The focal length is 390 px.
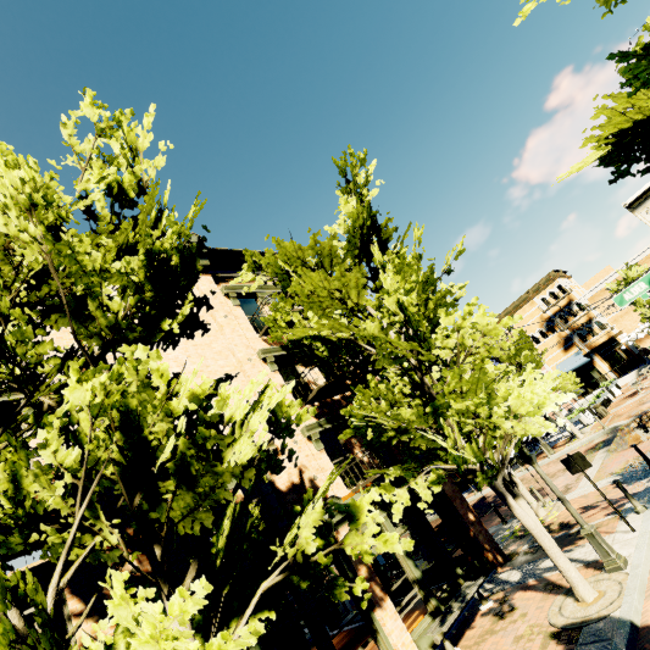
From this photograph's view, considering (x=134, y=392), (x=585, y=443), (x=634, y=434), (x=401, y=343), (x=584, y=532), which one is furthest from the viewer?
(x=585, y=443)

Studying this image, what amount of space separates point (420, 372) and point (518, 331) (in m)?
21.8

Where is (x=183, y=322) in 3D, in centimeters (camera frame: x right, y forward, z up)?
(-226, 606, 4)

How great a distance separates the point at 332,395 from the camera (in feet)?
44.8

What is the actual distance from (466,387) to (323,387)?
5123 mm

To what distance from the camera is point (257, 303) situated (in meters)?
15.2

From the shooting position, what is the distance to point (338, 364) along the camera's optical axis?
12.8 meters

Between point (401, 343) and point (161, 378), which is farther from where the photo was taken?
point (401, 343)

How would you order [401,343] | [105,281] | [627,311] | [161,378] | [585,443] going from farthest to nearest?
[627,311] → [585,443] → [401,343] → [105,281] → [161,378]

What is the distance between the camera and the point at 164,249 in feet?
17.7

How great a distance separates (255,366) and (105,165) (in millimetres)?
7407

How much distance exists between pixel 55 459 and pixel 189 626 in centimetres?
227

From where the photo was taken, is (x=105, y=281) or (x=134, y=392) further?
(x=105, y=281)

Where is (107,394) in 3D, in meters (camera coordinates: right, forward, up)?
(-2.12, 3.66, -0.68)

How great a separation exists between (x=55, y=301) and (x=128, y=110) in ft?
13.0

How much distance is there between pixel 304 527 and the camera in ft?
13.4

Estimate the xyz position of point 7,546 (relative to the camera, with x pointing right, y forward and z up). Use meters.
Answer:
(-4.00, 4.61, -2.80)

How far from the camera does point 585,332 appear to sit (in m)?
41.8

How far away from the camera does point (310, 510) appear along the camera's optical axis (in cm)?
413

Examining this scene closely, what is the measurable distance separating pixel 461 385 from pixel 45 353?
24.2 ft

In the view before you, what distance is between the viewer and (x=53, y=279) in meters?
5.74

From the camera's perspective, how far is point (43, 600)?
282 cm

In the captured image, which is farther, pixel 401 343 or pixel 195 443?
pixel 401 343
